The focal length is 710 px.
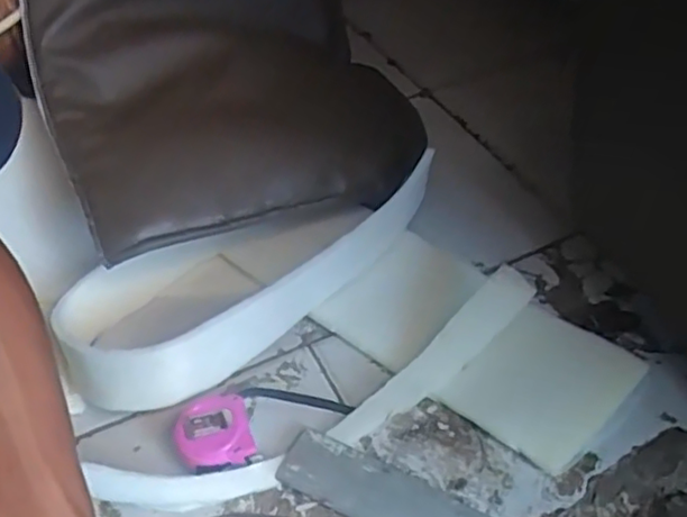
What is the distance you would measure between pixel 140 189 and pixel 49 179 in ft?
0.349

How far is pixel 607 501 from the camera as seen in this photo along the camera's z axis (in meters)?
0.523

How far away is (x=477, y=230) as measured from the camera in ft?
2.360

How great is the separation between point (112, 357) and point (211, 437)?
9.4cm

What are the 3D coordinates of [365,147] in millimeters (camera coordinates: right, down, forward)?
(23, -115, 742)

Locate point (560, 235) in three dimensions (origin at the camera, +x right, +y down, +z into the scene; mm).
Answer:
(219, -23, 720)

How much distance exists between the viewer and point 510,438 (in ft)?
1.782

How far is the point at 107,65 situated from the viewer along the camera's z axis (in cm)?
69.5

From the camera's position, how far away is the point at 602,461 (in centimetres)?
53.5

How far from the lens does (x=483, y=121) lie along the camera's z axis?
2.650ft

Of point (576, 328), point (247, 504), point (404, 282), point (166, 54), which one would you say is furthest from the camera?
point (166, 54)

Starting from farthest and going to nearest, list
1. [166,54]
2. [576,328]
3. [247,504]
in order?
1. [166,54]
2. [576,328]
3. [247,504]

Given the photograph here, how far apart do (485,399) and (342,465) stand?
12.5 cm

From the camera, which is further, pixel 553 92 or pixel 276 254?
pixel 553 92

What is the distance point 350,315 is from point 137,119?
0.276 m

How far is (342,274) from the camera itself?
2.090 feet

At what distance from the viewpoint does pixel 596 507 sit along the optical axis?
1.706 ft

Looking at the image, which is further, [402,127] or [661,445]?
[402,127]

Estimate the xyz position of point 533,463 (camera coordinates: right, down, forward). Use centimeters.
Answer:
(14.2, 15.3, 53.2)

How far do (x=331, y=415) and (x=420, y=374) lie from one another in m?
0.078

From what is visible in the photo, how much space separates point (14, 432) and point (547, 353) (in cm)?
40.4

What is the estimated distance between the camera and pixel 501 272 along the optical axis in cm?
59.2

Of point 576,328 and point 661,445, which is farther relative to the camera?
point 576,328
